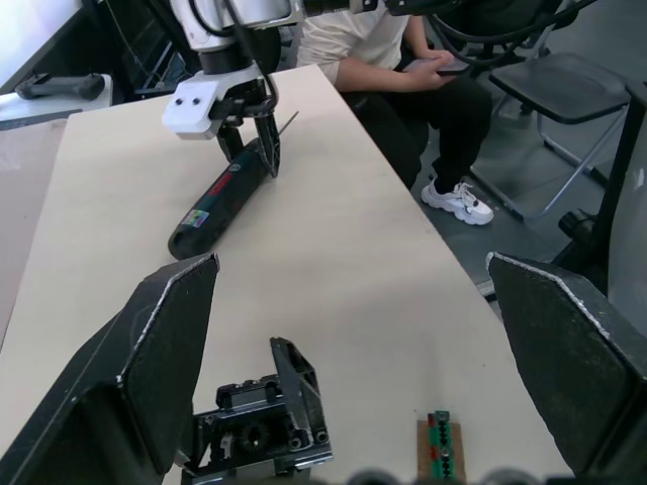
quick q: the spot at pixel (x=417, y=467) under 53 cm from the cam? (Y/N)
Y

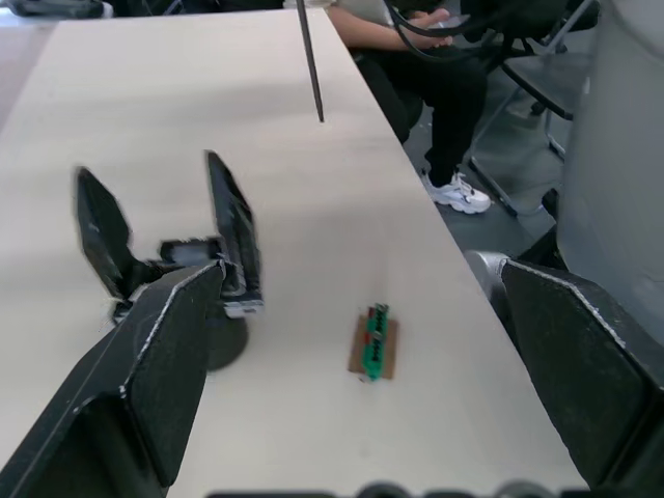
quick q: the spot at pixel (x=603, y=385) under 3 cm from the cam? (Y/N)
N

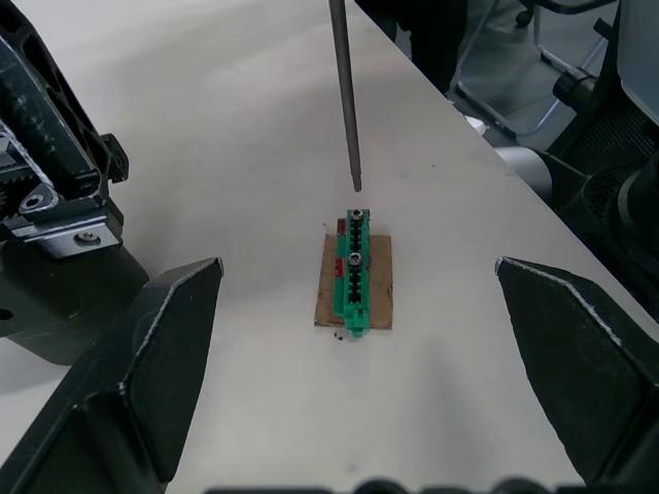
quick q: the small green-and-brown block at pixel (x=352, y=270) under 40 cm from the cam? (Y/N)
Y

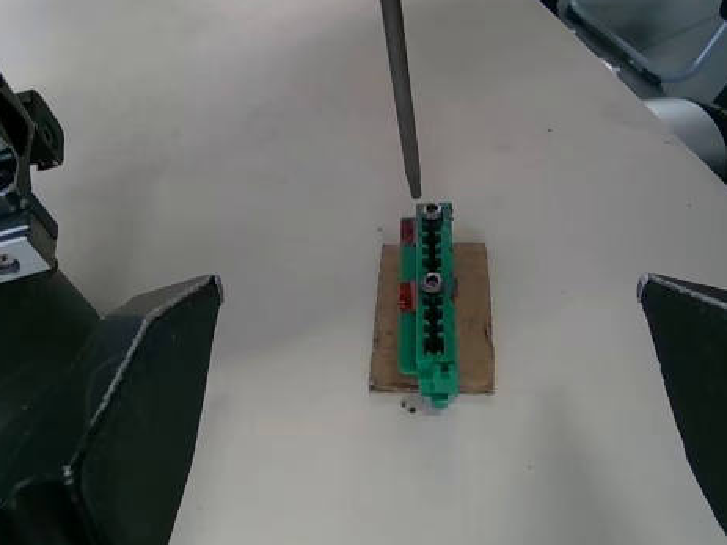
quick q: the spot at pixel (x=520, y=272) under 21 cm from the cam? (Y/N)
Y

